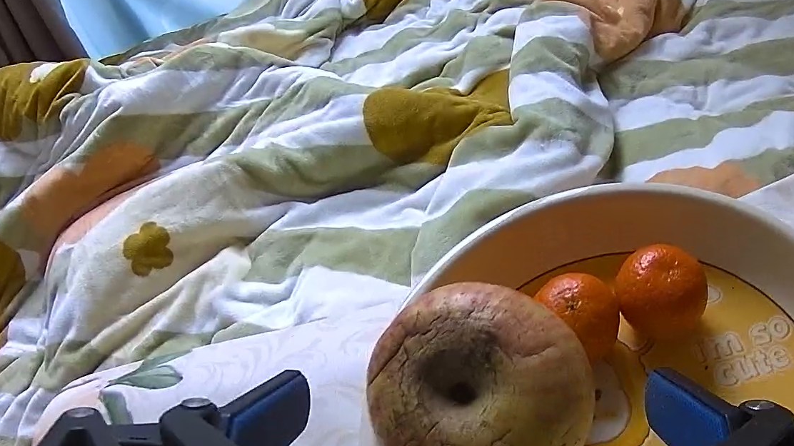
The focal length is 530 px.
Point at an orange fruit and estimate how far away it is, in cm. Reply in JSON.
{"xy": [582, 301], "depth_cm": 19.2}
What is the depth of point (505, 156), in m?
0.49
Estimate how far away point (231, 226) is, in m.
0.55
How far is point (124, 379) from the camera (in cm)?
24.8
